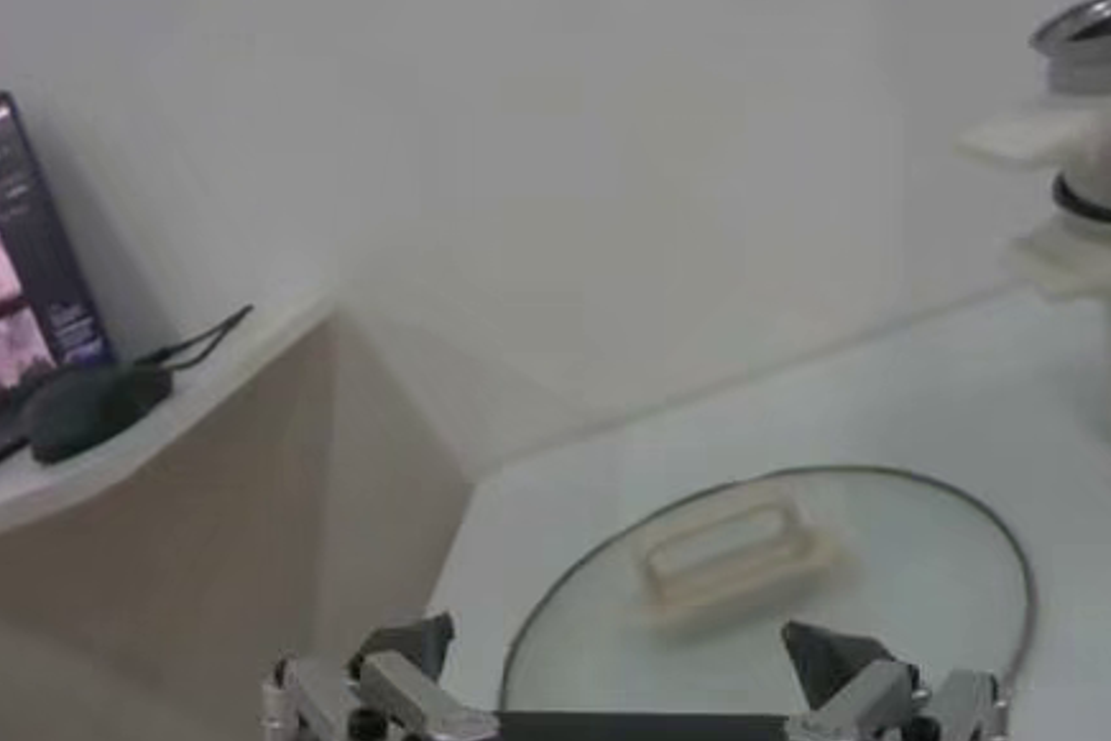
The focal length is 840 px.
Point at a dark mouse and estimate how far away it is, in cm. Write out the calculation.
Location: (88, 402)
Edge pixels: (26, 433), (163, 370)
Size in pixels = √((163 − 26)² + (433 − 370)²) = 151 px
True size ≈ 8.9 cm
Depth = focal length × true size / size in pixels = 840 × 8.9 / 151 = 49.5 cm
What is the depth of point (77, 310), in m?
0.698
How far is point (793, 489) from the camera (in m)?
0.544
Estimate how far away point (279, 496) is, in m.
0.825
